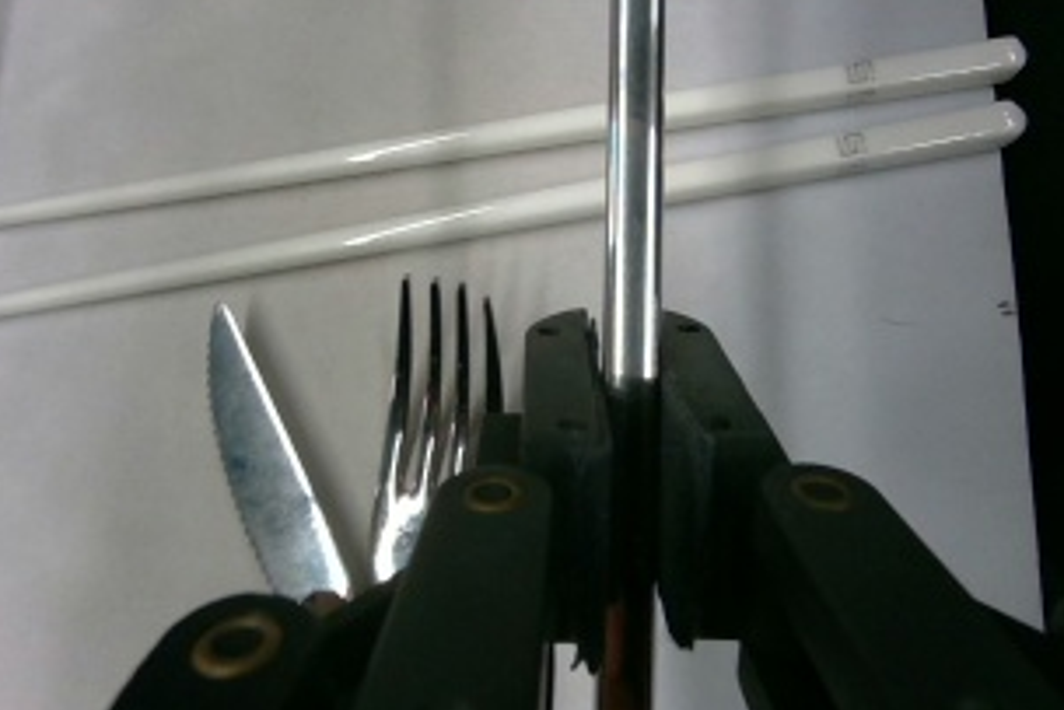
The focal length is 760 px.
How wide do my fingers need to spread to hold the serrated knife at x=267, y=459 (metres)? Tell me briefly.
For the serrated knife at x=267, y=459, the width is 0.013 metres.
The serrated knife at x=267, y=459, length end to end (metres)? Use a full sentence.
The true length of the serrated knife at x=267, y=459, not its pixel size, is 0.053 metres.
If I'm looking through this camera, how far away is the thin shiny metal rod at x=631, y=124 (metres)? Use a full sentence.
The thin shiny metal rod at x=631, y=124 is at a depth of 0.092 metres.
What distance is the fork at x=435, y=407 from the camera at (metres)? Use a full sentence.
The fork at x=435, y=407 lies at roughly 0.149 metres from the camera.
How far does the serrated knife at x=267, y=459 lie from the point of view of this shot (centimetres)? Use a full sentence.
The camera sees the serrated knife at x=267, y=459 at a depth of 14.5 centimetres.
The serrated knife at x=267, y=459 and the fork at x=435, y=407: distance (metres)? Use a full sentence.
The segment joining the serrated knife at x=267, y=459 and the fork at x=435, y=407 has a length of 0.033 metres.
